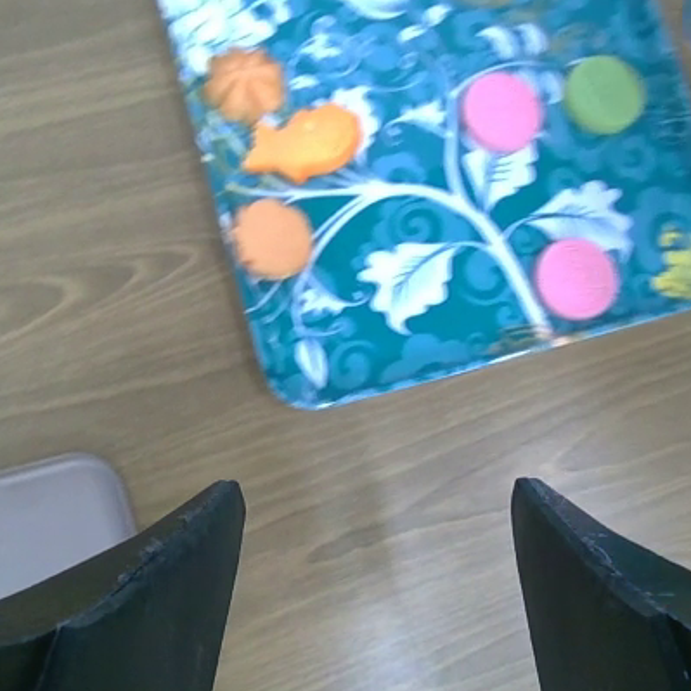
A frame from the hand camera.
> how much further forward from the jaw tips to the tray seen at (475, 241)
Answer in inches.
8.4 in.
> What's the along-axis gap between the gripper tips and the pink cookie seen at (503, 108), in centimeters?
27.9 cm.
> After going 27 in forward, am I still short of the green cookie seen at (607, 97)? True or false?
False.
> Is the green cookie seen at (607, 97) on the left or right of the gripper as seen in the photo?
Right.
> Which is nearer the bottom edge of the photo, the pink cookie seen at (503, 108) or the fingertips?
The fingertips.
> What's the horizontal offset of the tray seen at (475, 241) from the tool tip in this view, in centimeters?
5.1 cm right.
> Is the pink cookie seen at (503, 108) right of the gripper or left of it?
Right.
